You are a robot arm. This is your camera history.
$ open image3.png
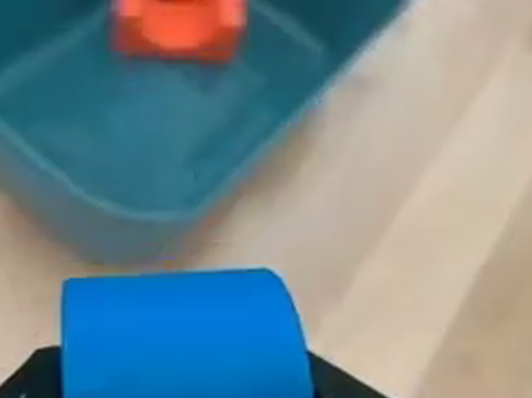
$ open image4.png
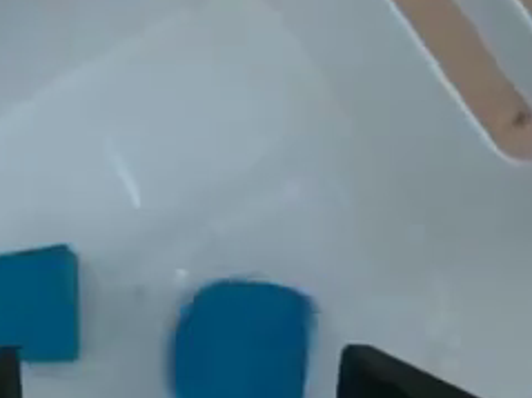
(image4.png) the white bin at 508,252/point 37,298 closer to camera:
point 37,298
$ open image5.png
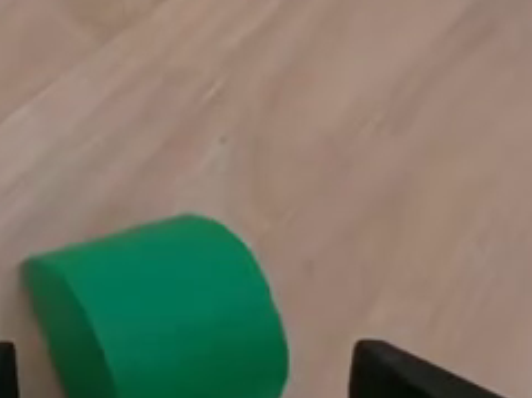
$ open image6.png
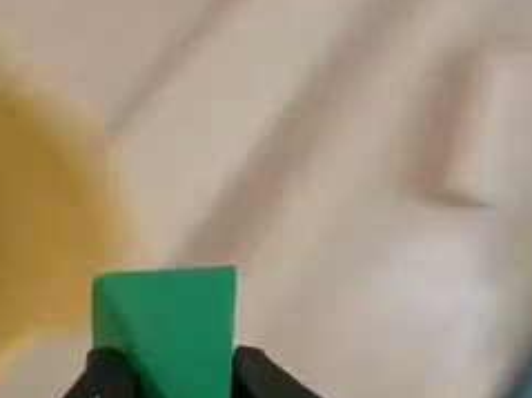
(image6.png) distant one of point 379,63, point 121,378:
point 379,63
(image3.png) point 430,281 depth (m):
0.353
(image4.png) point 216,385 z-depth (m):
0.192
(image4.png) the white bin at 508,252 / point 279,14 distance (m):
0.092
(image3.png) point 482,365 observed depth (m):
0.339
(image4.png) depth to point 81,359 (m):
0.197
